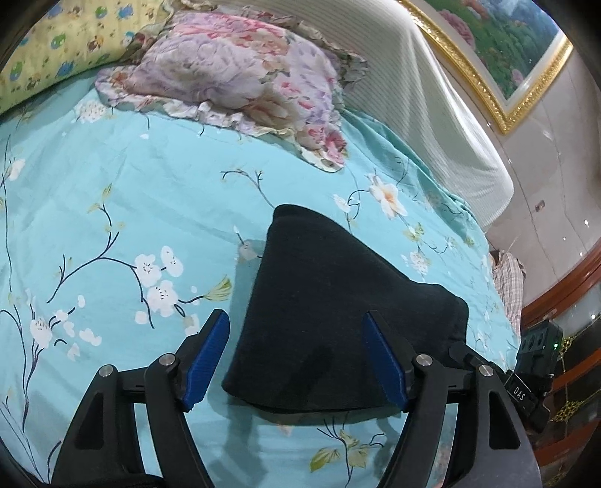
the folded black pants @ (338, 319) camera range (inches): 6.2
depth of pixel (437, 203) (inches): 22.6
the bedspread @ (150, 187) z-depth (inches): 7.6
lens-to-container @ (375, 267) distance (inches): not visible
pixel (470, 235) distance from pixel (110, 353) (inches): 36.0
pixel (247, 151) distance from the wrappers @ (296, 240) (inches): not in the image
